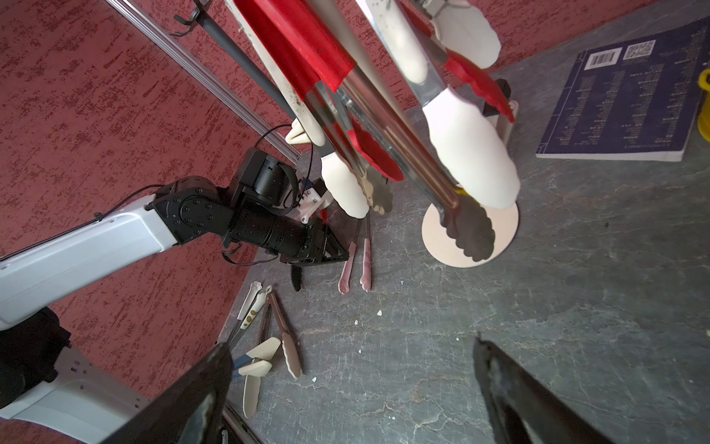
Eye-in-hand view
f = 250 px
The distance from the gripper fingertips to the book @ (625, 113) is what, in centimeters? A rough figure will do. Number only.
44
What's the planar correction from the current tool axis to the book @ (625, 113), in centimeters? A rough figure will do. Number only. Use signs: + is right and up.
(34, 6)
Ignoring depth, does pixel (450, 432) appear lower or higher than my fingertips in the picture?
lower
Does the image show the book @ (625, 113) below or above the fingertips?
above
